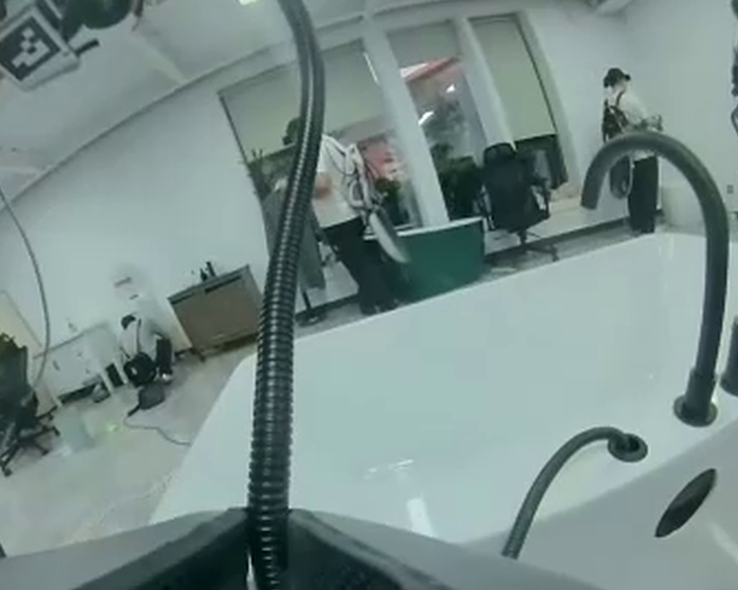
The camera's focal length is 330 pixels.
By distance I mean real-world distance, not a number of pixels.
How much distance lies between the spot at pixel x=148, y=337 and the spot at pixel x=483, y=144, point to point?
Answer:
around 3.76 m
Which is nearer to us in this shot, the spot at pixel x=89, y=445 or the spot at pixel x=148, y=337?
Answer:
the spot at pixel x=89, y=445
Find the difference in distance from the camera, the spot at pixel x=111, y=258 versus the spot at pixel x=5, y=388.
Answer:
around 1.09 m
